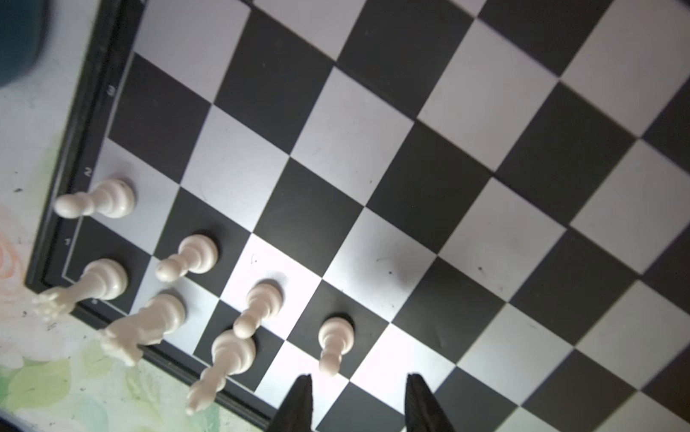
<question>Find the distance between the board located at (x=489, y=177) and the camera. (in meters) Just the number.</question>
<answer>0.108</answer>
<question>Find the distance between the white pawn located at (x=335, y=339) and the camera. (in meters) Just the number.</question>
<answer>0.119</answer>
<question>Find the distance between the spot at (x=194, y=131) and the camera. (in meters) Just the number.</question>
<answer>0.120</answer>
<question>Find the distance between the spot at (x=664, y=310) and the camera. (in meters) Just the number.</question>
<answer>0.109</answer>
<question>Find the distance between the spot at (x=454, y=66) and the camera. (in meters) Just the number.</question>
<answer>0.102</answer>
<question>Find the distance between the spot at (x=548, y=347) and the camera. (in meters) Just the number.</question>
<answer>0.118</answer>
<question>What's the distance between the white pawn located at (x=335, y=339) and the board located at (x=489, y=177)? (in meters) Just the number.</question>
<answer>0.087</answer>
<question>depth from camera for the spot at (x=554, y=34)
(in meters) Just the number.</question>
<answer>0.096</answer>
